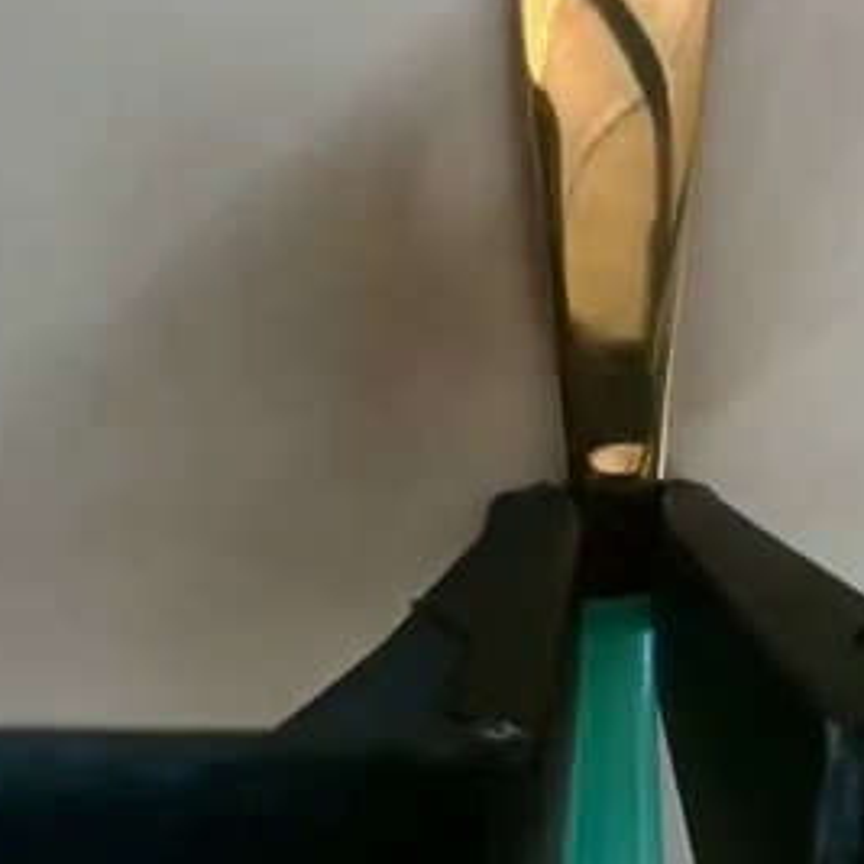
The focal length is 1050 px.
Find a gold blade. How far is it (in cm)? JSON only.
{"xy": [616, 144], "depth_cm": 10.7}
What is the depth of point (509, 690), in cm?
6.3
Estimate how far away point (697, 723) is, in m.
0.081
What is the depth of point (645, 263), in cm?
11.0
